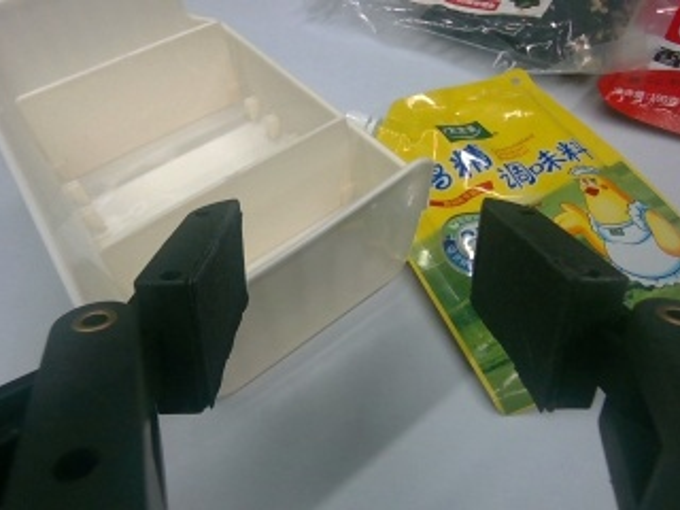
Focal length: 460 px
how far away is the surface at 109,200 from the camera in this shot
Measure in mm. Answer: 269 mm
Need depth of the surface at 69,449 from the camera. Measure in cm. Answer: 5.1 cm
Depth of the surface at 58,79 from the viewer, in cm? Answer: 26.4 cm
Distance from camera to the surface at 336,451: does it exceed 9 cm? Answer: Yes
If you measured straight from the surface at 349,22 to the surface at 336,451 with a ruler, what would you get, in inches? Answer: 13.5 in
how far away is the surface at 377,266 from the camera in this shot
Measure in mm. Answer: 200 mm
